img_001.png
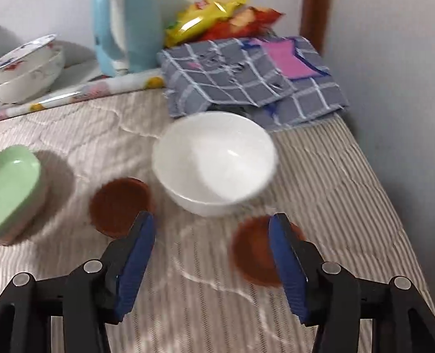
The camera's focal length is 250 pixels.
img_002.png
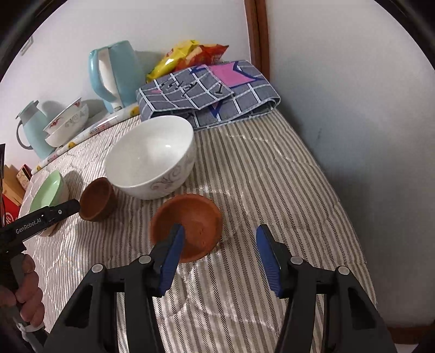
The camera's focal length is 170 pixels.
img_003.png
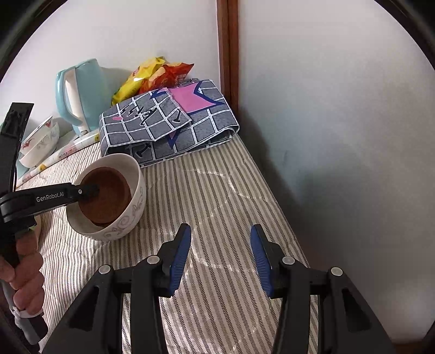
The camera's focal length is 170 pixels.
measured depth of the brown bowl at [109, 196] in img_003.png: 17.3 cm
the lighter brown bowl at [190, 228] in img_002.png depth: 16.3 cm
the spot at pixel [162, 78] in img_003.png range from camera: 28.9 cm
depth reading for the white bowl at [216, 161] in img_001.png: 28.9 cm
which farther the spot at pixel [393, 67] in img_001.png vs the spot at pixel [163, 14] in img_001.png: the spot at pixel [163, 14] in img_001.png
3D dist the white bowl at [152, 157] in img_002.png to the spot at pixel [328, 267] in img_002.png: 26.0 cm
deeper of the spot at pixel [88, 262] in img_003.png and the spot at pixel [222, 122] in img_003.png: the spot at pixel [222, 122] in img_003.png
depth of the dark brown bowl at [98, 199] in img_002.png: 20.0 cm
